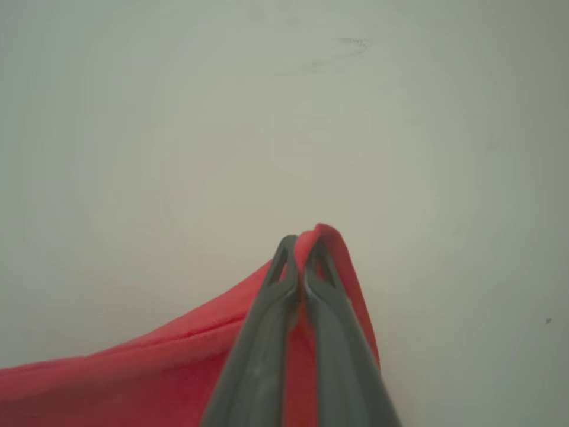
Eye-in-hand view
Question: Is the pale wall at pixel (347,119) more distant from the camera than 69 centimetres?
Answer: No.

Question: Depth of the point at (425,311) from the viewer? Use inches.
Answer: 10.8 inches.

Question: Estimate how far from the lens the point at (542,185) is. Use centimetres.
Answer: 24.4 centimetres.

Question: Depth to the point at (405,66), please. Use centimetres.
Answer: 29.4 centimetres.

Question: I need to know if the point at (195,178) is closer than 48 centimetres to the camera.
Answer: Yes.

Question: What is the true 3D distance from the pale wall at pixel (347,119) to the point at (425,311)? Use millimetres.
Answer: 208 millimetres.

